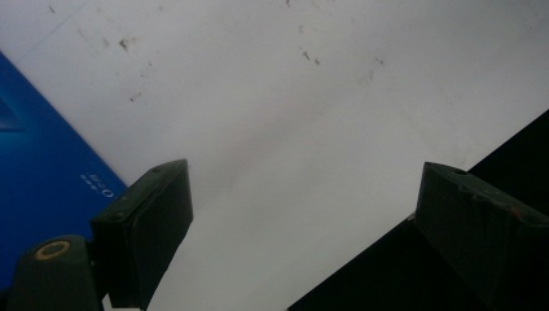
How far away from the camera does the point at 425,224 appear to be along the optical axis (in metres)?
0.093

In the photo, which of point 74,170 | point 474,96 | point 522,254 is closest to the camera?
point 522,254

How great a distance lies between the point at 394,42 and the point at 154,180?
0.725ft

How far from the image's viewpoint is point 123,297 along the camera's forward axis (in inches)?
2.66

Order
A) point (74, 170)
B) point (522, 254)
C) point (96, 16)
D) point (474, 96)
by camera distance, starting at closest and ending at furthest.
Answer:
point (522, 254), point (74, 170), point (96, 16), point (474, 96)

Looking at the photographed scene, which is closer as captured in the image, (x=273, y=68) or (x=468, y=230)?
(x=468, y=230)

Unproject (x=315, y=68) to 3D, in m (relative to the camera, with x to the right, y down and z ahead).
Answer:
(0.033, -0.071, 0.228)

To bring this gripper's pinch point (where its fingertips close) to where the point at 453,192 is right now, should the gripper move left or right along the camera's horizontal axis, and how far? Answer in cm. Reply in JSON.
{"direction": "right", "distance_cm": 4.1}

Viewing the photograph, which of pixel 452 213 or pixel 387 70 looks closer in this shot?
pixel 452 213

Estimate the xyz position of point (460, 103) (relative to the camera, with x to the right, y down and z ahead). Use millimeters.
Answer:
(158, -45, 237)

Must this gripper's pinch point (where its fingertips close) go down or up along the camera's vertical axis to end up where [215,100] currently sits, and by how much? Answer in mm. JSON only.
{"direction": "up", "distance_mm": 52}

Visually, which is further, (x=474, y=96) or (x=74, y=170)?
(x=474, y=96)

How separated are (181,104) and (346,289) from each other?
0.218 meters

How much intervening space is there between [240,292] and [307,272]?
63mm

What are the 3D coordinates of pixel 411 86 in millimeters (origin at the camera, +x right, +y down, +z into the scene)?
(114, -58, 233)

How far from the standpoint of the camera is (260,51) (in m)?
0.225

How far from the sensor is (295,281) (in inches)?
9.88

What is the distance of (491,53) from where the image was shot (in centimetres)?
23.4

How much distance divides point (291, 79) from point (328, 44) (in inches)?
1.59

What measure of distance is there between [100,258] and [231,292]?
209 mm

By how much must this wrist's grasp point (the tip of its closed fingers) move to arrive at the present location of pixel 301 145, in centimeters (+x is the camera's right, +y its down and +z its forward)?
(1.2, -1.6, 12.2)

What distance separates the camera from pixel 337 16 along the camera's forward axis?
0.735 ft

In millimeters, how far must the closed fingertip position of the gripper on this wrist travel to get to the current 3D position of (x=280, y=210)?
135

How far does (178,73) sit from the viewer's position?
225 millimetres

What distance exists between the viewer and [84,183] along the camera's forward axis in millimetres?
190

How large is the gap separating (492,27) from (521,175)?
13.1cm

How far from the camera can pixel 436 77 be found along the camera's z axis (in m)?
0.234
